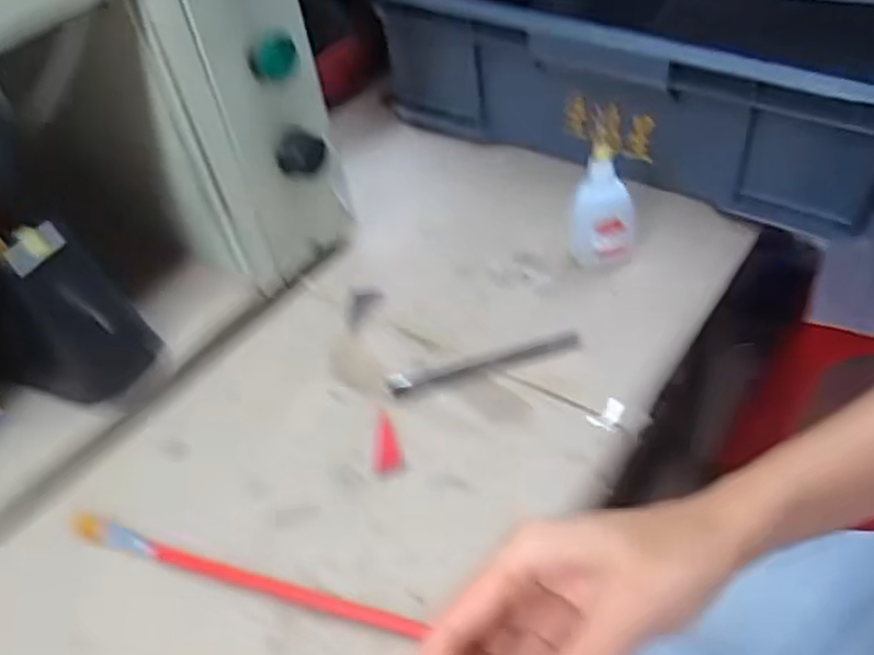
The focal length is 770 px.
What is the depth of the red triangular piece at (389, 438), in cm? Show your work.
Edges: (386, 410), (386, 475)
Actual span across the line of sight ≈ 3.8 cm
Span in the image = 475 - 410 = 65 px
Distance = focal length · actual span / span in the image = 770 · 3.8 / 65 = 45.0 cm
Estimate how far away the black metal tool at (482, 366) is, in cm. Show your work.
Edges: (388, 389), (579, 336)
Actual span across the line of sight ≈ 12.3 cm
Span in the image = √((579 - 388)² + (389 - 336)²) = 198 px
Distance = focal length · actual span / span in the image = 770 · 12.3 / 198 = 47.8 cm
